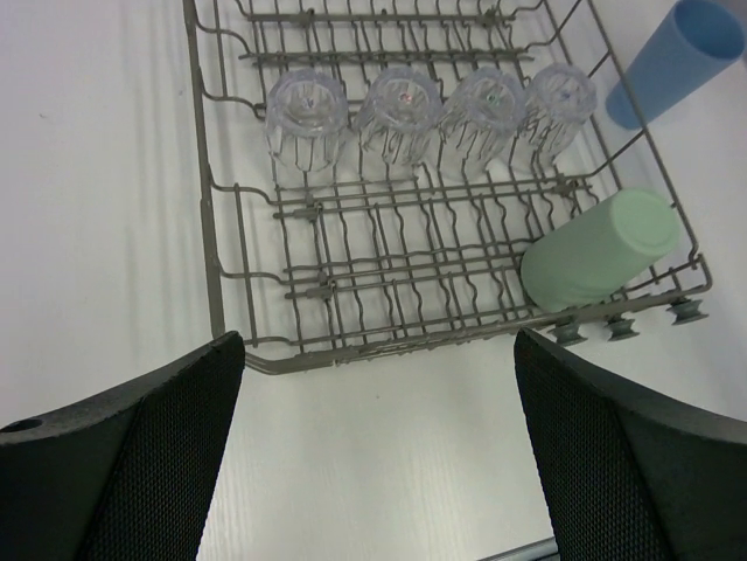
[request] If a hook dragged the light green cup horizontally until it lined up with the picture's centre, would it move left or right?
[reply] Left.
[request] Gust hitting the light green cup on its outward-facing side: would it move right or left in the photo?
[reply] Left.
